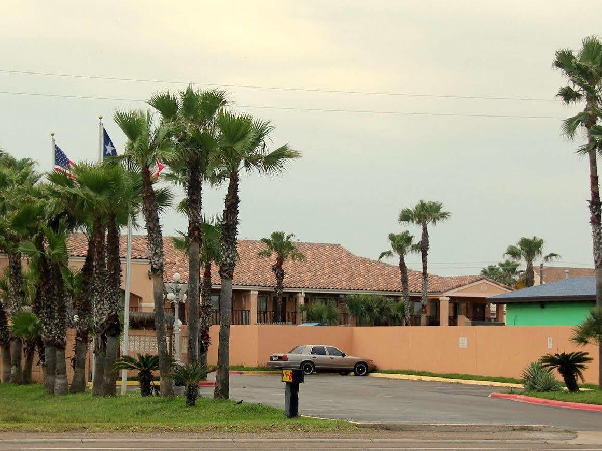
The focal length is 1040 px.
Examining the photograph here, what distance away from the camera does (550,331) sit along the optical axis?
125 feet

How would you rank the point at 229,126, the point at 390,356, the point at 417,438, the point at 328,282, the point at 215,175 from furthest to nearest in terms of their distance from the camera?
the point at 328,282, the point at 390,356, the point at 215,175, the point at 229,126, the point at 417,438

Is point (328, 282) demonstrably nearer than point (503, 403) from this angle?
No

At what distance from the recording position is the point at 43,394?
29781mm

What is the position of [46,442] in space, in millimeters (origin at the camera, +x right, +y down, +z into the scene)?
(-4289, 3670, 17306)

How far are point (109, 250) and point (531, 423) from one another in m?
11.6

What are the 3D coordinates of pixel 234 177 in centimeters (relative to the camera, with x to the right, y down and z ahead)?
(-158, -113, 2444)

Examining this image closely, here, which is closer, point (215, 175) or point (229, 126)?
point (229, 126)

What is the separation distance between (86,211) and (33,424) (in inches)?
327

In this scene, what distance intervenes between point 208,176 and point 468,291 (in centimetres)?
4170

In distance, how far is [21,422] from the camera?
20869mm

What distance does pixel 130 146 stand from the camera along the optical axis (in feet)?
81.0

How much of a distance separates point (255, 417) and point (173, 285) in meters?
6.24

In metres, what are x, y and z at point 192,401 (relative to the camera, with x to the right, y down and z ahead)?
(-2.48, 4.02, 23.52)

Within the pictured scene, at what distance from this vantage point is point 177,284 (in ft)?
90.1

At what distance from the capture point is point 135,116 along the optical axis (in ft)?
80.7

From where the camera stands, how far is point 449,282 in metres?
68.0

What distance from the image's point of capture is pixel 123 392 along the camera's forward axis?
91.1 ft

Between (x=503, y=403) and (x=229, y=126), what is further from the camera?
(x=503, y=403)

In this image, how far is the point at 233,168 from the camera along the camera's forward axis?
79.7 feet

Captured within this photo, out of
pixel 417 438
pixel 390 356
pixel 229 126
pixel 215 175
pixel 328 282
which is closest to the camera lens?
pixel 417 438

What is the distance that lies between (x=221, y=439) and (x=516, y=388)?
18861mm

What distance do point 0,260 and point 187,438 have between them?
39314 mm
